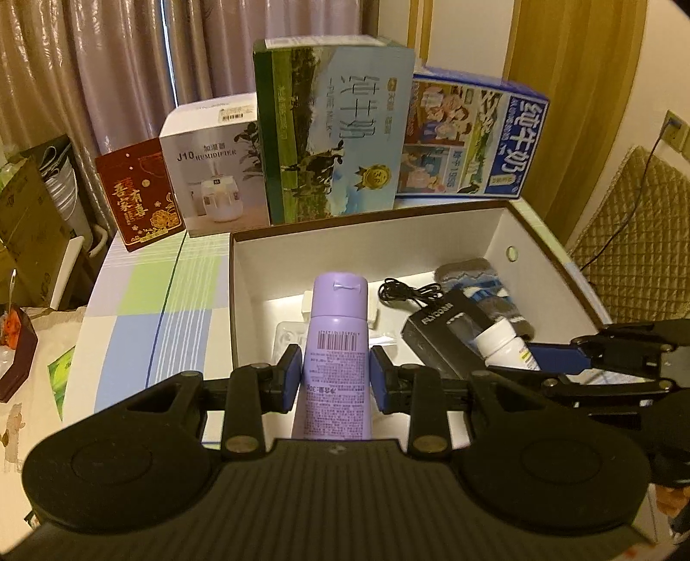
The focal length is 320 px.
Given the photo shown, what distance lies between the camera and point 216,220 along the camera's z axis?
0.461 meters

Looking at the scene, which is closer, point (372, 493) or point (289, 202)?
point (372, 493)

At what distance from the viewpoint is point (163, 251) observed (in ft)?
1.485

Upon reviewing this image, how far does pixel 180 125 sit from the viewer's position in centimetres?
35.7

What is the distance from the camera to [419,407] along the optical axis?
0.249ft

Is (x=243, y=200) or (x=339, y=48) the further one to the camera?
(x=243, y=200)

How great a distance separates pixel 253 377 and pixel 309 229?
0.248 meters

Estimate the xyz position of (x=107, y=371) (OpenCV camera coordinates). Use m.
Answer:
(-0.287, 0.122, 0.314)

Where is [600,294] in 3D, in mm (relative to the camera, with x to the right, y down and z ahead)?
(777, 61, 709)

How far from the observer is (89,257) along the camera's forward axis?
106.5cm

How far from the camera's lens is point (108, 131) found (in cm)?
103.6

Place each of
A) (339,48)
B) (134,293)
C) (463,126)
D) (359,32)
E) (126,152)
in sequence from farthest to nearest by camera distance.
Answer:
(359,32) > (463,126) > (134,293) > (126,152) > (339,48)

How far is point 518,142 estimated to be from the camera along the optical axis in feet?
1.559

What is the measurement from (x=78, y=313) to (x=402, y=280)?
2.742 ft

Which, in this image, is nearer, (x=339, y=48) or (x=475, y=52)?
(x=339, y=48)

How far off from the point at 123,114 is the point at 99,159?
1048mm

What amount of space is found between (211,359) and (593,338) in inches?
14.29

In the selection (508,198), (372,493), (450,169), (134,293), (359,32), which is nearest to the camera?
(372,493)

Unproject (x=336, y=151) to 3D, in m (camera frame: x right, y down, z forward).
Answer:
(0.000, -0.168, 0.420)

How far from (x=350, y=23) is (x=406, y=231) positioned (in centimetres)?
112.4

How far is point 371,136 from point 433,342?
0.925 feet

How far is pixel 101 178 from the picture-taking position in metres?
0.350

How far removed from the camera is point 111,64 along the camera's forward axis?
2.755 feet
